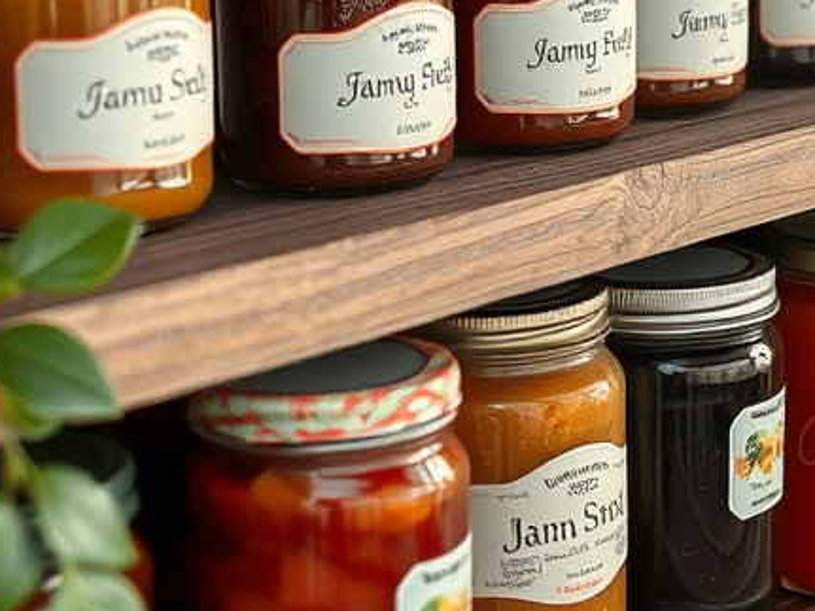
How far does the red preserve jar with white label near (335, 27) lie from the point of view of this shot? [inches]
approximately 34.3 in

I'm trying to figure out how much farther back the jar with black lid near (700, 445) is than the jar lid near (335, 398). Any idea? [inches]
approximately 5.7 in

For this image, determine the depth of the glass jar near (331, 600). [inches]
approximately 32.8 in

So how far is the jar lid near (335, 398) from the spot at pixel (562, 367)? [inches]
approximately 4.5 in

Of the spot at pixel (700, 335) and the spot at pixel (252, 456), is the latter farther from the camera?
nope

